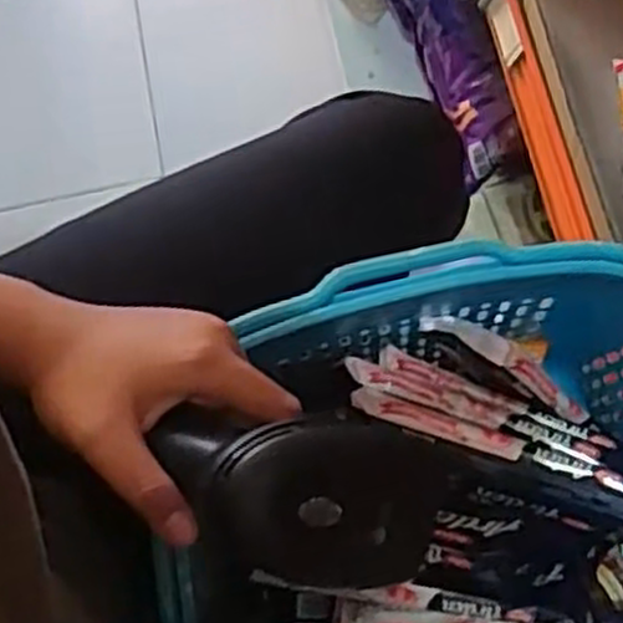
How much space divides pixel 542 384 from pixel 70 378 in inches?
9.32

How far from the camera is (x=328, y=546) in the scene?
0.361 m

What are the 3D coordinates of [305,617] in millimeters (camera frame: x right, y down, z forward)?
(-1, 174, 549)

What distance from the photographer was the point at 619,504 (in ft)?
1.484

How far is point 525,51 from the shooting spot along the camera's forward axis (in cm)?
61.0

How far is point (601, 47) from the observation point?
0.579m

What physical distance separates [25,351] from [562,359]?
346 mm

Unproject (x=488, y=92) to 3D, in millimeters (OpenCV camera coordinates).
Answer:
(175, -217, 874)

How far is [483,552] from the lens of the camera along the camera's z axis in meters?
0.457

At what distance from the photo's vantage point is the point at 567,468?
45.9 centimetres

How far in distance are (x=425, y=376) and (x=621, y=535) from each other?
137 mm

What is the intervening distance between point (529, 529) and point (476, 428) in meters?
0.067

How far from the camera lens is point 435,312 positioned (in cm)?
49.1

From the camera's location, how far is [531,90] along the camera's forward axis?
0.627 metres

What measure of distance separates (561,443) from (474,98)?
497mm

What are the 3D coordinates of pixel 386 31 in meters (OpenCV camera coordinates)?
(0.087, -0.331, 1.046)

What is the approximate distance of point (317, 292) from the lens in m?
0.457
